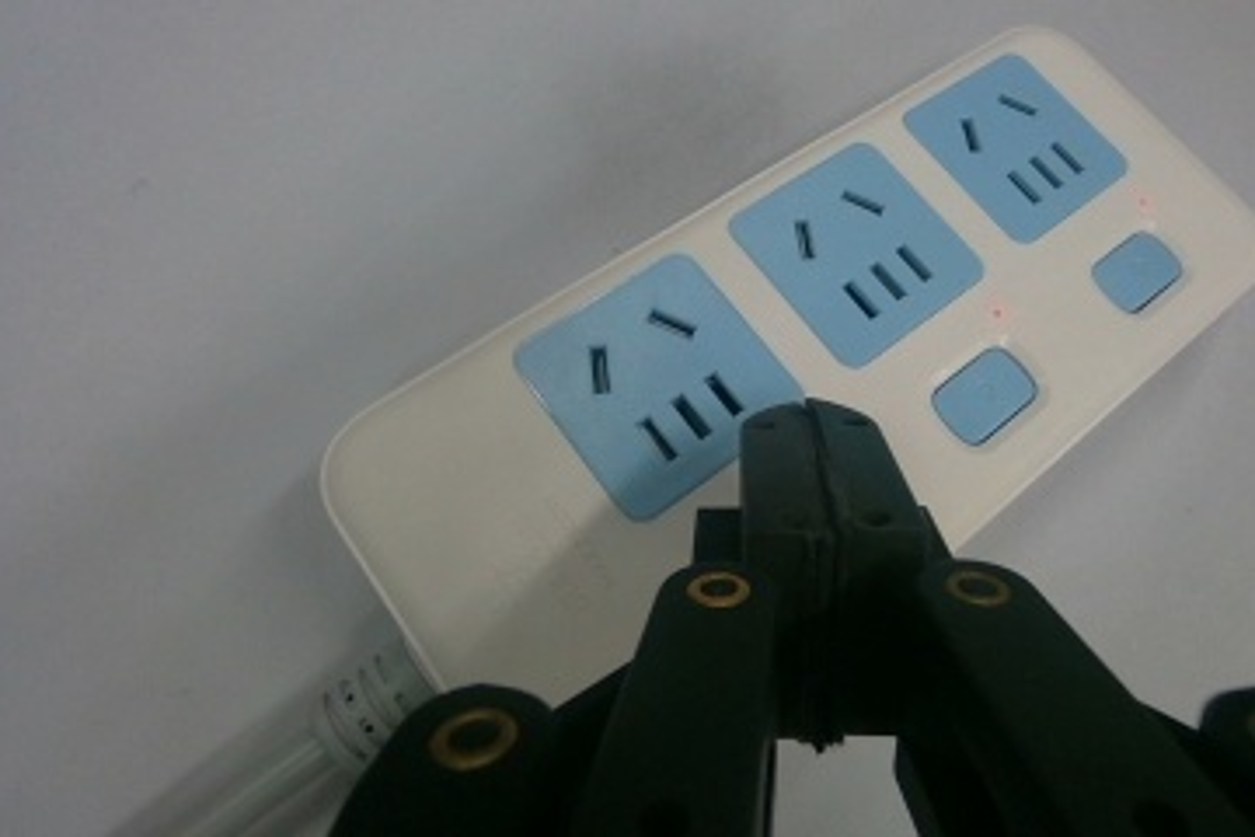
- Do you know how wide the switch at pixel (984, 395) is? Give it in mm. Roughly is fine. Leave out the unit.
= 11
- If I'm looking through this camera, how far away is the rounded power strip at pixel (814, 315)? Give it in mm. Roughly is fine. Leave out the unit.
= 125
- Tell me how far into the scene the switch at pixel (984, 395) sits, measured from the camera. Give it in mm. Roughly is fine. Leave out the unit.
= 125
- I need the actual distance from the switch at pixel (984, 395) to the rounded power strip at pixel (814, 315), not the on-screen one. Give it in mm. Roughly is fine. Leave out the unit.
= 31
